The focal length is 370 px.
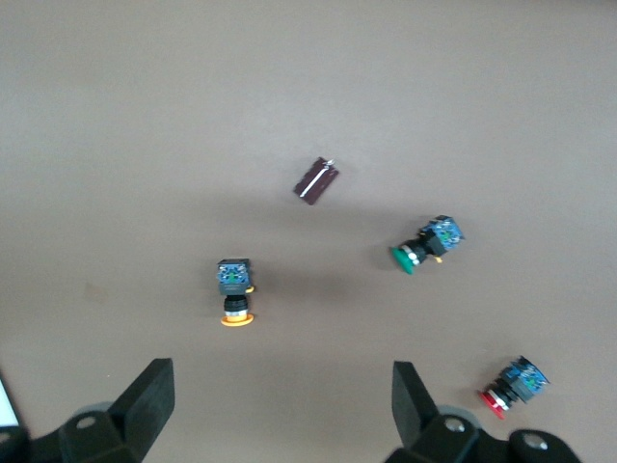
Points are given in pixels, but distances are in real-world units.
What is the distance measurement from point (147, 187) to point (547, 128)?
0.48 m

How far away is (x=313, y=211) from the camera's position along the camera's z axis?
0.45 meters

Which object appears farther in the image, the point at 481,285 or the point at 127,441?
the point at 481,285

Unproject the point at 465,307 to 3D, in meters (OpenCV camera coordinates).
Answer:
(0.196, 0.094, 0.472)

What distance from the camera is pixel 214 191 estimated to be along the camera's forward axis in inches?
17.78

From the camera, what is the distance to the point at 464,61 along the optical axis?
42.2 centimetres

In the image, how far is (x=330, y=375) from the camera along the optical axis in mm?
492

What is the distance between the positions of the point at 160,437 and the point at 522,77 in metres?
0.65

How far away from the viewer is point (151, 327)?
48.4 cm

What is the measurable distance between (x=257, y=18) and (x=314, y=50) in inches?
2.87

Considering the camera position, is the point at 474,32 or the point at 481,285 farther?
the point at 481,285

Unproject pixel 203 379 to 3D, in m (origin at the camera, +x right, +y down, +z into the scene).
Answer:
(-0.143, 0.196, 0.496)

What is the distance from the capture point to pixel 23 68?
0.43 metres

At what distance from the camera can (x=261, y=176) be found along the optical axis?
1.468ft

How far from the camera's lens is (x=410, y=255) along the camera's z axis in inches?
17.06

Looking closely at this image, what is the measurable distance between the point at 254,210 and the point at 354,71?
19.9 centimetres

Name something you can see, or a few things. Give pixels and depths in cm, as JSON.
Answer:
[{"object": "green-capped button", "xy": [424, 246], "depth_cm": 43.5}, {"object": "red-capped button", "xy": [511, 384], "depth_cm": 46.3}]
